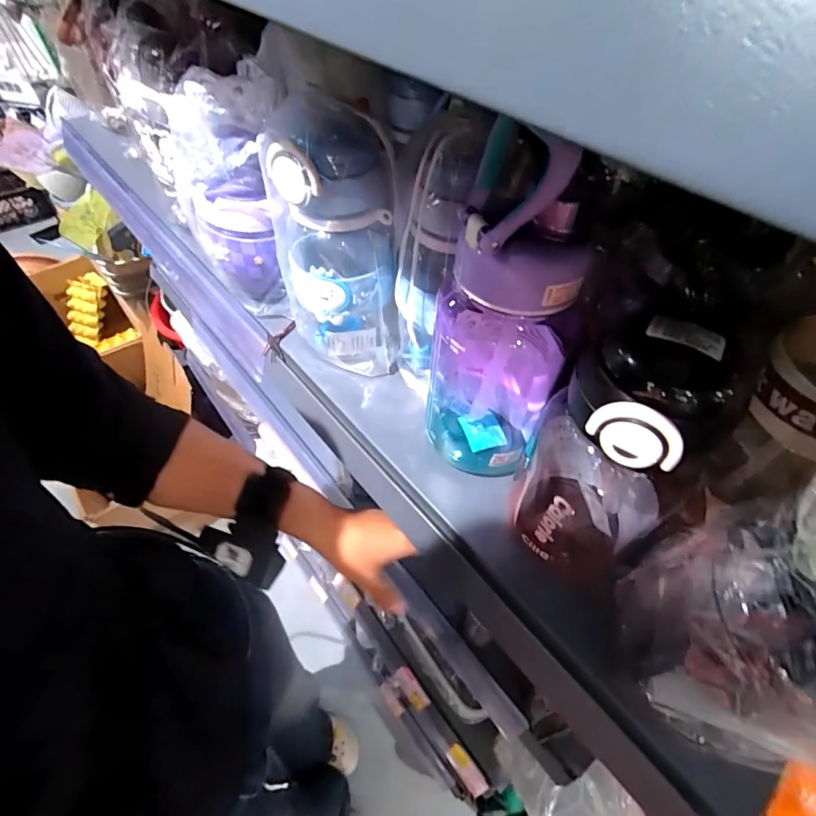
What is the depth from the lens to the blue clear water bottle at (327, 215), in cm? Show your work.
Edges: (324, 94), (334, 365)
Actual size across the view ≈ 22.2 cm
Apparent size = sqrt((334 - 324)^2 + (365 - 94)^2) = 271 px
Focal length ≈ 450 px
Depth = focal length * actual size / apparent size = 450 * 22.2 / 271 = 36.9 cm
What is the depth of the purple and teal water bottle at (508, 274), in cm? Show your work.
Edges: (558, 137), (463, 471)
Actual size across the view ≈ 22.5 cm
Apparent size = sqrt((558 - 463)^2 + (471 - 137)^2) = 347 px
Depth = focal length * actual size / apparent size = 450 * 22.5 / 347 = 29.2 cm
